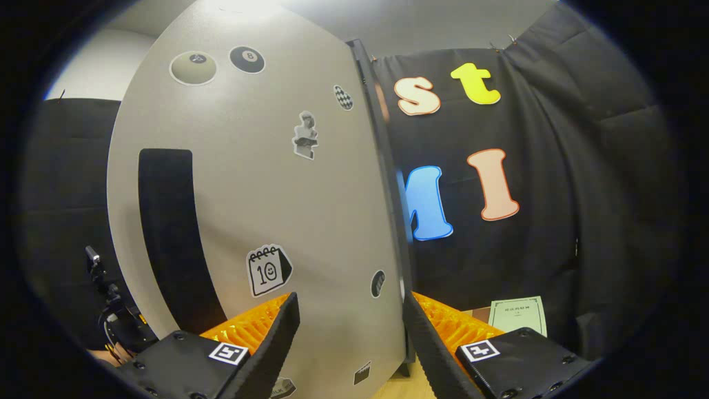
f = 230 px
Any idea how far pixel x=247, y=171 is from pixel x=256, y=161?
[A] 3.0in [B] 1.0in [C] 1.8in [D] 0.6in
[D] 0.6in
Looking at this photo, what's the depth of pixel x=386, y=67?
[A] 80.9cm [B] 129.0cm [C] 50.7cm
[A] 80.9cm
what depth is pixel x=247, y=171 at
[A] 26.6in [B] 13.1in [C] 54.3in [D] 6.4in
[D] 6.4in
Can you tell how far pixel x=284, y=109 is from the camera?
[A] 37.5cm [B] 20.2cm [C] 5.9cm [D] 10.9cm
[B] 20.2cm
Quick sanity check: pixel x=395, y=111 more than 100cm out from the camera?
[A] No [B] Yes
[A] No
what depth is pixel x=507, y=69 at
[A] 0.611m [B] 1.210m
[A] 0.611m
